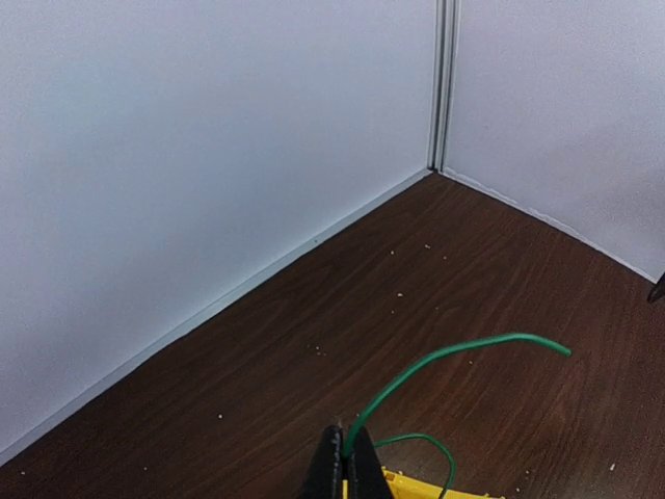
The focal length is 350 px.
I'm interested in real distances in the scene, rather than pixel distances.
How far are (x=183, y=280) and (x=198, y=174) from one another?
14.4 cm

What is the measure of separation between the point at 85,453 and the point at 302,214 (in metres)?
0.468

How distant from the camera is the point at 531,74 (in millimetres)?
503

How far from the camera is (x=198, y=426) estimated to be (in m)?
0.344

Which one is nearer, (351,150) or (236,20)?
(236,20)

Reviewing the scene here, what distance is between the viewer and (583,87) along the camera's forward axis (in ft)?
1.462

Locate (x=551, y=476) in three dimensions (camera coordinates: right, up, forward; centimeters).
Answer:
(22.0, -22.7, 27.4)

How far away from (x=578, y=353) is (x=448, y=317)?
0.621 ft

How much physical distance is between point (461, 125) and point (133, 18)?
63.1 centimetres

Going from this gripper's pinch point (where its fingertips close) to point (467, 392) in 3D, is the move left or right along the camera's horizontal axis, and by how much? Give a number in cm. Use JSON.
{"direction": "right", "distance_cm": 14.2}

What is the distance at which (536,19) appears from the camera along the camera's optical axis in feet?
1.429

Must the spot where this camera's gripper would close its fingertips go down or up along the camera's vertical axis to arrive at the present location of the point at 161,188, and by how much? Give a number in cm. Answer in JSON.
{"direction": "up", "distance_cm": 13.5}

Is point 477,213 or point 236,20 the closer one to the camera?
point 236,20

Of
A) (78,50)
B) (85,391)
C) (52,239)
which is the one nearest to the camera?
(78,50)

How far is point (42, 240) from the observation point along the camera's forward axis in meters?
0.274

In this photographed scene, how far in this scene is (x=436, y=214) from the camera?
60.7cm

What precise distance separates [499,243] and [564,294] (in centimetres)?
14.1

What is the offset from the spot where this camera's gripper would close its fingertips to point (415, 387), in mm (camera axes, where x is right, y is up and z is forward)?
(82, -91, 280)

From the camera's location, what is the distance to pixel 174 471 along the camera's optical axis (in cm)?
30.2

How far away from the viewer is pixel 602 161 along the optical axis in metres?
0.488

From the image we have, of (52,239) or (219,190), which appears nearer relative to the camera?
(52,239)

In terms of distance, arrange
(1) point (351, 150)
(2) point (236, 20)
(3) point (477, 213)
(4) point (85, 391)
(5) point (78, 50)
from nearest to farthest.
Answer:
(5) point (78, 50) → (2) point (236, 20) → (4) point (85, 391) → (1) point (351, 150) → (3) point (477, 213)

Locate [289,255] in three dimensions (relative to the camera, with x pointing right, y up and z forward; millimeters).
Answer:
(-82, 8, 549)

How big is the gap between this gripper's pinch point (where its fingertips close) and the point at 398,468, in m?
0.270

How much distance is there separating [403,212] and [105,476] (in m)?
0.606

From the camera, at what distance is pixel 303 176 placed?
0.515m

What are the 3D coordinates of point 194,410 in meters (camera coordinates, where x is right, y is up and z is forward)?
(-0.171, -0.174, 0.359)
